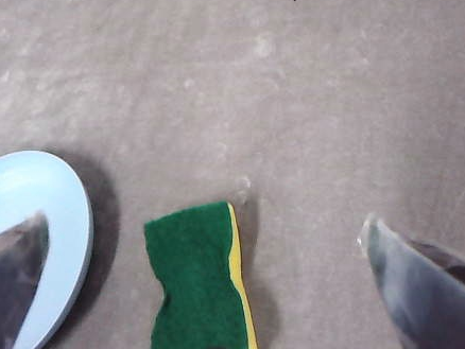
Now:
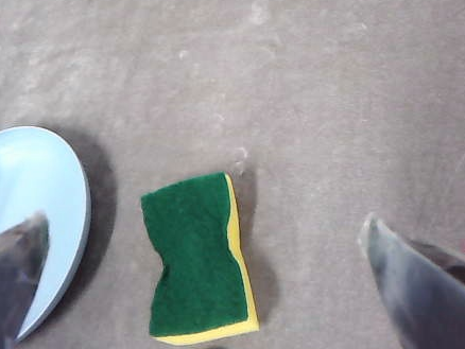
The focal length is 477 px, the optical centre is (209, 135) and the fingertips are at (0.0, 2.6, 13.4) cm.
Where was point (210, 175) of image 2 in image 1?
[213, 204]
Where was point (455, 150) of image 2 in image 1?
[456, 185]
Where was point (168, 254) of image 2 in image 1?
[169, 282]
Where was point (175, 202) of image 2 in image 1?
[178, 229]
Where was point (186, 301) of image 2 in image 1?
[186, 331]
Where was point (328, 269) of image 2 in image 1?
[329, 302]
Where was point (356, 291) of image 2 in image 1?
[357, 324]
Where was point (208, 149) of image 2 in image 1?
[211, 177]
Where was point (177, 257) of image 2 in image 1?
[178, 286]
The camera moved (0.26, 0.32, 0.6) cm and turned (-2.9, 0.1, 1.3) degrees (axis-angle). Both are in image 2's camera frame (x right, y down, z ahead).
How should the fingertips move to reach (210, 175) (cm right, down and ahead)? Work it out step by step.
In image 1: (213, 204)
Lens distortion: small
Corrected for the turn = (213, 204) rotated by (2.9, -0.1, -1.3) degrees = (213, 179)
Parallax in y = 179 - 175 = 4 px, too small to triangulate
Depth by eye ≈ 33.1 cm
Right of the camera = (x - centre x) × depth / focal length = (210 - 209) × 33.1 / 477 = 0.1 cm
Down from the camera = (y - centre y) × depth / focal length = (175 - 135) × 33.1 / 477 = 2.8 cm
From the fingertips = (right, down, depth) - fingertips = (0.1, 2.8, 33.1) - (0.0, 2.6, 13.4) = (0.1, 0.2, 19.7) cm
Is that point where the fingertips would close? no
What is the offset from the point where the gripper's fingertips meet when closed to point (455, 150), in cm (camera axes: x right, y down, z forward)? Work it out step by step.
In image 1: (456, 185)
Lens distortion: small
Corrected for the turn = (456, 185) rotated by (2.9, -0.1, -1.3) degrees = (455, 155)
Parallax in y = 155 - 150 = 5 px, too small to triangulate
Depth by eye ≈ 30.1 cm
Right of the camera = (x - centre x) × depth / focal length = (455 - 209) × 30.1 / 477 = 15.5 cm
Down from the camera = (y - centre y) × depth / focal length = (150 - 135) × 30.1 / 477 = 0.9 cm
From the fingertips = (right, down, depth) - fingertips = (15.5, 0.9, 30.1) - (0.0, 2.6, 13.4) = (15.5, -1.7, 16.7) cm
Is that point where the fingertips would close? no
